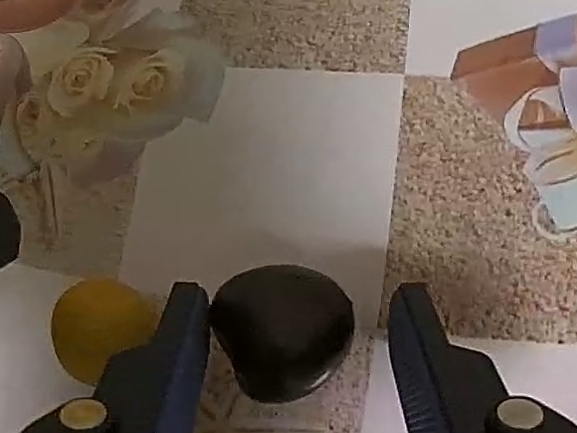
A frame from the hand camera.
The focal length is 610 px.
Jaw opening for the small dark fruit at (285, 331)? Answer: Close to 27 mm.
